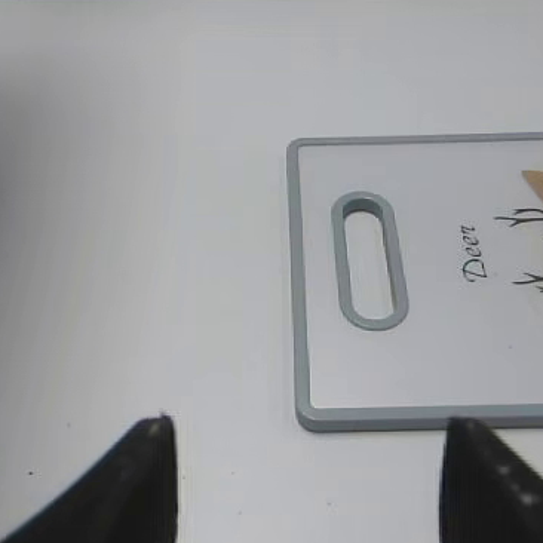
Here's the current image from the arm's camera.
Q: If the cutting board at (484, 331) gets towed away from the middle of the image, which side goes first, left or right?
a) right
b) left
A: a)
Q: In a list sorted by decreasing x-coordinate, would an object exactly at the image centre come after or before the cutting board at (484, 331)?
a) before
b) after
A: b)
